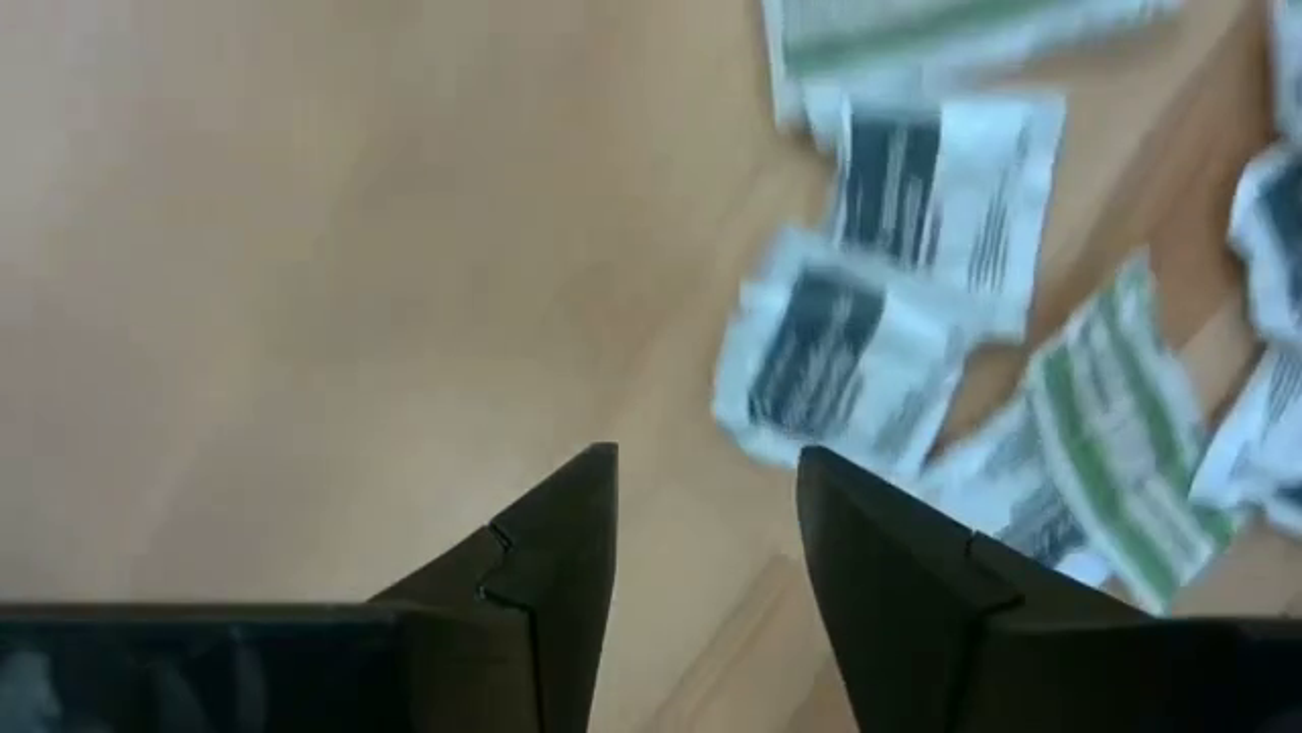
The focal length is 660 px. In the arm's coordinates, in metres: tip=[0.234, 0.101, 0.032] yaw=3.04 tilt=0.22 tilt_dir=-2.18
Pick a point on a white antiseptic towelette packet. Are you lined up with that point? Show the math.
White antiseptic towelette packet: at (1268, 196)
Going straight down, the gripper lands at: (682, 431)
Offset right in the picture: about 0.128 m
Offset up in the picture: about 0.051 m
Picture right, in the arm's axes = (cos(yaw), sin(yaw)) = (cos(3.04), sin(3.04)) = (-0.995, 0.101)
Picture up, in the arm's axes = (-sin(yaw), cos(yaw)) = (-0.101, -0.995)
Move = offset right * picture right + offset up * picture up = 0.128 * (-0.995, 0.101) + 0.051 * (-0.101, -0.995) = (-0.133, -0.038) m
Goal = tip + move = (0.234, 0.101) + (-0.133, -0.038) = (0.101, 0.063) m
Length of the move = sqrt((-0.133)^2 + (-0.038)^2) = 0.138 m
Lined up (within 0.02 m)? 0.138 >= 0.02, so no
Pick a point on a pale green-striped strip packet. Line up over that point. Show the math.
Pale green-striped strip packet: at (1113, 398)
Going straight down, the gripper lands at: (682, 431)
Offset right in the picture: about 0.102 m
Offset up in the picture: about 0.005 m
Picture right, in the arm's axes = (cos(yaw), sin(yaw)) = (cos(3.04), sin(3.04)) = (-0.995, 0.101)
Picture up, in the arm's axes = (-sin(yaw), cos(yaw)) = (-0.101, -0.995)
Move = offset right * picture right + offset up * picture up = 0.102 * (-0.995, 0.101) + 0.005 * (-0.101, -0.995) = (-0.102, 0.005) m
Goal = tip + move = (0.234, 0.101) + (-0.102, 0.005) = (0.132, 0.106) m
Length of the move = sqrt((-0.102)^2 + 0.005^2) = 0.102 m
Lined up to begin with (within 0.02 m)? 0.102 >= 0.02, so no
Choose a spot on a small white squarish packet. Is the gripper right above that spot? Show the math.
Small white squarish packet: at (843, 353)
Going straight down, the gripper lands at: (682, 431)
Offset right in the picture: about 0.035 m
Offset up in the picture: about 0.018 m
Picture right, in the arm's axes = (cos(yaw), sin(yaw)) = (cos(3.04), sin(3.04)) = (-0.995, 0.101)
Picture up, in the arm's axes = (-sin(yaw), cos(yaw)) = (-0.101, -0.995)
Move = offset right * picture right + offset up * picture up = 0.035 * (-0.995, 0.101) + 0.018 * (-0.101, -0.995) = (-0.037, -0.014) m
Goal = tip + move = (0.234, 0.101) + (-0.037, -0.014) = (0.197, 0.087) m
Length of the move = sqrt((-0.037)^2 + (-0.014)^2) = 0.040 m
Lined up (within 0.02 m)? 0.040 >= 0.02, so no
